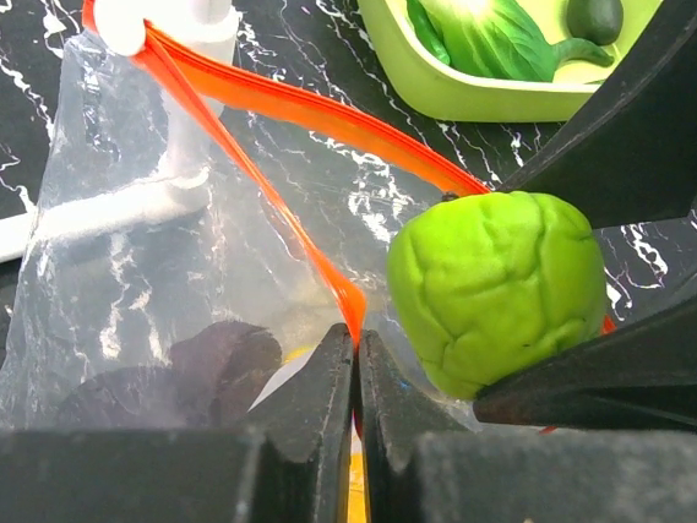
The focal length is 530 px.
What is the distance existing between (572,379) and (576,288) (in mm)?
27

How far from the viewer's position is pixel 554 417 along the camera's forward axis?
0.472ft

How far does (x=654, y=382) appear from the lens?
109 millimetres

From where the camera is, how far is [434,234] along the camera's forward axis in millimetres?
150

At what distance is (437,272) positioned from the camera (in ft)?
0.48

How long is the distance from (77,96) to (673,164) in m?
0.41

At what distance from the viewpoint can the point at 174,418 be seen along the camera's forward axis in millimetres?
331

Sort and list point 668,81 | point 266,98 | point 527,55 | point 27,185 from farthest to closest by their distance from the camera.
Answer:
point 527,55, point 27,185, point 266,98, point 668,81

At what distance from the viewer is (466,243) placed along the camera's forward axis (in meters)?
0.14

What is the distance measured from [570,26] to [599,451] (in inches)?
27.75

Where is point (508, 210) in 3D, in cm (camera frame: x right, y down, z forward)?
(4.4, -1.4, 14.4)

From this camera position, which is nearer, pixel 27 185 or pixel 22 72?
pixel 27 185

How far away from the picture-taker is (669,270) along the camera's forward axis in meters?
0.53

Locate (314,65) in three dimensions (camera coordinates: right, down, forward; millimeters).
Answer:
(-31, -182, 496)

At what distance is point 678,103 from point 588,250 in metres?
0.05

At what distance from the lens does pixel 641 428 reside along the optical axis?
5.36 inches

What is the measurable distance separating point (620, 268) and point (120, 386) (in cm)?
44.9

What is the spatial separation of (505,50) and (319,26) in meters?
0.18

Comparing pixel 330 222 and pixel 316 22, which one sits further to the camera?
pixel 316 22

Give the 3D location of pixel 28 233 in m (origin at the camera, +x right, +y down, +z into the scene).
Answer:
(-0.203, -0.018, 0.341)

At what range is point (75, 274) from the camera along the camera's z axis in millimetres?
356

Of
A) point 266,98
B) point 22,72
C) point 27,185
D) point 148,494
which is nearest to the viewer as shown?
point 148,494

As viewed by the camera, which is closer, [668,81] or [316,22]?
[668,81]
